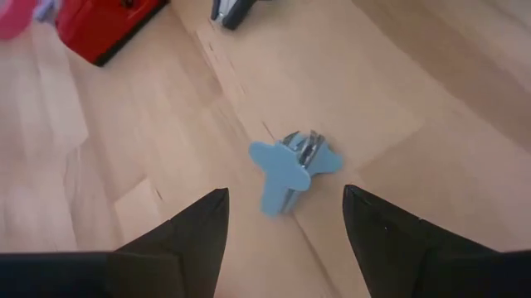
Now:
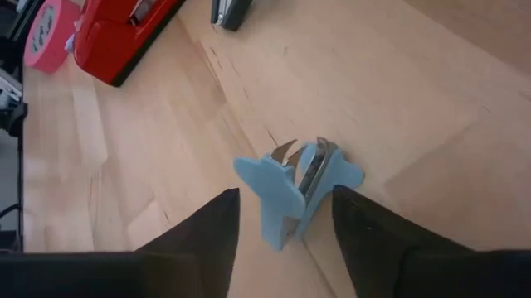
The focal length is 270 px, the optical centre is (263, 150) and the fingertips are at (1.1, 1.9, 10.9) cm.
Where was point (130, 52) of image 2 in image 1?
[120, 33]
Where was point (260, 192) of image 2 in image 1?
[268, 170]
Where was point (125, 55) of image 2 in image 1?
[113, 35]
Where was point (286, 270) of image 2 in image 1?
[277, 235]
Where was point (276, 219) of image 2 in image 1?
[280, 191]
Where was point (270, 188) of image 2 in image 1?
[279, 167]
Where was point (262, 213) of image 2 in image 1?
[265, 187]
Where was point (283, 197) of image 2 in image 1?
[290, 174]
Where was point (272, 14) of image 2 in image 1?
[269, 20]
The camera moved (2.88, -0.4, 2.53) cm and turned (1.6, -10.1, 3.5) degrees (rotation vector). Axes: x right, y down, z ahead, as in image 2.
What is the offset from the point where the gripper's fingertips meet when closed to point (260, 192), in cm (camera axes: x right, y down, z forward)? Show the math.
In image 1: (268, 170)
Lens distortion: small
Without the rotation = (268, 170) rotated by (-1.6, 10.1, -3.5) degrees = (318, 176)
Parallax in x = 318 - 260 = 58 px
Pixels from centre = 318 - 263 = 55 px
Depth = (focal length × move right - pixels from centre × move ahead) / parallax = (270 × 2.88 - 55 × 2.53) / 58 = (777.6 - 139.15) / 58 = 638.45 / 58 = 11.0 cm
Right of the camera = (x - centre x) × depth / focal length = (260 - 263) × 11.0 / 270 = -0.1 cm
Down from the camera = (y - centre y) × depth / focal length = (192 - 150) × 11.0 / 270 = 1.7 cm
From the fingertips = (right, down, depth) - fingertips = (-0.1, 1.7, 11.0) - (1.1, 1.9, 10.9) = (-1.2, -0.2, 0.1) cm
Between the fingers? yes
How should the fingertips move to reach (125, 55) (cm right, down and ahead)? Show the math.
In image 1: (113, 35)
Lens distortion: small
Without the rotation = (113, 35) rotated by (-1.6, 10.1, -3.5) degrees = (166, 59)
Parallax in x = 166 - 125 = 41 px
Pixels from centre = 166 - 263 = -97 px
Depth = (focal length × move right - pixels from centre × move ahead) / parallax = (270 × 2.88 - (-97) × 2.53) / 41 = (777.6 - (-245.41)) / 41 = 1023.01 / 41 = 25.0 cm
Right of the camera ≈ -12.9 cm
Down from the camera ≈ -8.9 cm
From the fingertips = (right, down, depth) - fingertips = (-12.9, -8.9, 25.0) - (1.1, 1.9, 10.9) = (-14.0, -10.8, 14.1) cm
Between the fingers? no
